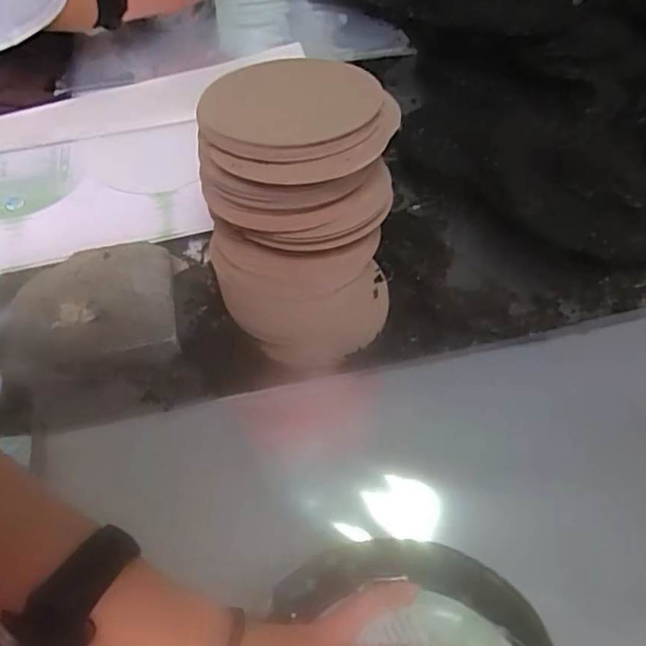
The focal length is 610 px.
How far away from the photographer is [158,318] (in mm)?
555

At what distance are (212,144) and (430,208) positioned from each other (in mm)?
343

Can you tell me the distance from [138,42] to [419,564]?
3.310 ft

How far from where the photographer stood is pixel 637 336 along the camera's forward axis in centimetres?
56.6

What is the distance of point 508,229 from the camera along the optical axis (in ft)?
2.096

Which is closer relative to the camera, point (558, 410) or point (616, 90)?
point (558, 410)

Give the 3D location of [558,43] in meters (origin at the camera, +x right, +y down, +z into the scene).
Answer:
(0.315, -0.376, 0.797)

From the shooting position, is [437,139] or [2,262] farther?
[437,139]

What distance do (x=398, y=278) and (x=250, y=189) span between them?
0.764ft

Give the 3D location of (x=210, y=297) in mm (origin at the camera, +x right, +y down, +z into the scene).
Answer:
(-116, -28, 619)

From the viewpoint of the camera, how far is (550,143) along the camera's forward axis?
694 millimetres

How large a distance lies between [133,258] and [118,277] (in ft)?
0.108

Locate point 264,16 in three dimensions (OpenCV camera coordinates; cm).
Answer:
(-11.1, -58.2, 110.0)

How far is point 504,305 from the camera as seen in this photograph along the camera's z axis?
0.600 meters

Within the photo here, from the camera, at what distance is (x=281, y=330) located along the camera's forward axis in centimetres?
52.8

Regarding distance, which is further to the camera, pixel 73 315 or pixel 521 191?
pixel 521 191

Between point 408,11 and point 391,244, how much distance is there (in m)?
0.527

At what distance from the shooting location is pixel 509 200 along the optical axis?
0.643 metres

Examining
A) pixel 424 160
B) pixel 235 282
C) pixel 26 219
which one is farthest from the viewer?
pixel 424 160

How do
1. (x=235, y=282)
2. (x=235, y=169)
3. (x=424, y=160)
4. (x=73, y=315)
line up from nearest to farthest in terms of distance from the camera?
1. (x=235, y=169)
2. (x=235, y=282)
3. (x=73, y=315)
4. (x=424, y=160)

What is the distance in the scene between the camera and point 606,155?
67.6 cm

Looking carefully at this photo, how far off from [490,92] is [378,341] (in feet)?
1.524

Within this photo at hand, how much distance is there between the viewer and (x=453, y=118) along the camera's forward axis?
0.758m
